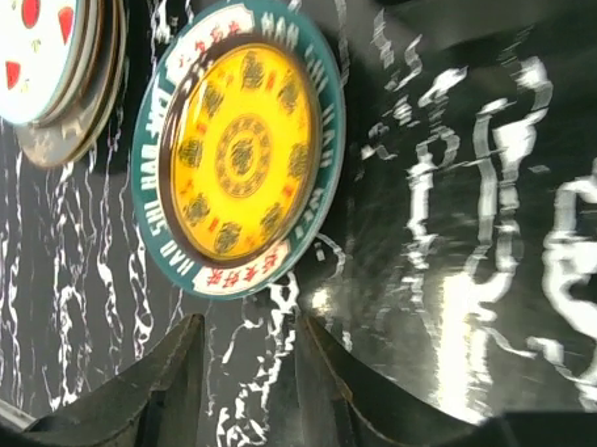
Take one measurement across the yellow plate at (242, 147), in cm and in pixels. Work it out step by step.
Physical size: about 14.4 cm
Opposite edges: (231, 265), (249, 40)
Apparent size = sqrt((249 - 231)^2 + (265 - 40)^2) = 226 px
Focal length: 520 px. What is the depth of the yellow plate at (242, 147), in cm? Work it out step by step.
Distance = focal length * physical size / apparent size = 520 * 14.4 / 226 = 33.1 cm
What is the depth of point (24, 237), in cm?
61.1
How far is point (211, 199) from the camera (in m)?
0.36
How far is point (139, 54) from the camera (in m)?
0.45
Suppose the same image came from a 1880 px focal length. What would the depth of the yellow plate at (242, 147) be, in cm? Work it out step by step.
Distance = focal length * physical size / apparent size = 1880 * 14.4 / 226 = 119.8 cm
